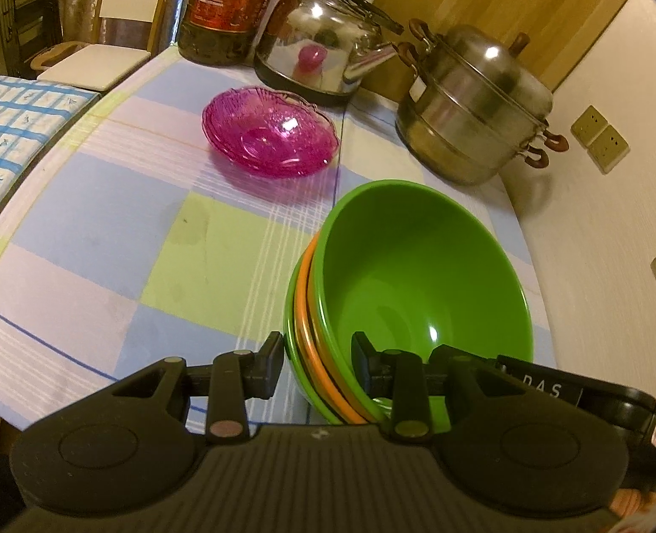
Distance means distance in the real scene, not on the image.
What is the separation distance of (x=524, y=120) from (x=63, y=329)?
27.54 inches

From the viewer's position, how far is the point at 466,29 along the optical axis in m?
0.40

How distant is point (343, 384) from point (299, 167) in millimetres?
317

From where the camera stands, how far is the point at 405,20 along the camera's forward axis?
20.41 inches

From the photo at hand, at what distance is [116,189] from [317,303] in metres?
0.31

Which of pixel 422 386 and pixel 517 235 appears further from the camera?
pixel 517 235

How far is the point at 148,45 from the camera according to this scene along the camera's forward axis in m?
0.98

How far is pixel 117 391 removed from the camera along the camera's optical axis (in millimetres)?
66

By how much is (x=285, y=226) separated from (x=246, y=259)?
7.0cm

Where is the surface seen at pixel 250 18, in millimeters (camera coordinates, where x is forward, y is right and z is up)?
(426, -137, 447)

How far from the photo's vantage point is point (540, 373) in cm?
11.9

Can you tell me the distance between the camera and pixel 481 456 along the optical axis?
0.05 metres

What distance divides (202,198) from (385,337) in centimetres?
25.7

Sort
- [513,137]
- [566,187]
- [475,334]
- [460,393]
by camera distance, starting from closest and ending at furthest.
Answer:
[460,393] < [475,334] < [513,137] < [566,187]

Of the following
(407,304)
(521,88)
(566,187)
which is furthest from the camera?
(566,187)

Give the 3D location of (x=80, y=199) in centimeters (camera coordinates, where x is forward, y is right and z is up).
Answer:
(26.3, -27.2, 7.3)

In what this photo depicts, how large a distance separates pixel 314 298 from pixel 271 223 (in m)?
0.26

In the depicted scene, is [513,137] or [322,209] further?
[513,137]

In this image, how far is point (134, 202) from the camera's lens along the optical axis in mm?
293

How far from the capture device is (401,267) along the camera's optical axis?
21.3cm

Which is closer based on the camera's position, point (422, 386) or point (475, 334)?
point (422, 386)

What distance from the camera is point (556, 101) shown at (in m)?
0.57

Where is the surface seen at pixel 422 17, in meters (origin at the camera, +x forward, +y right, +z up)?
(0.505, 0.211, 0.540)
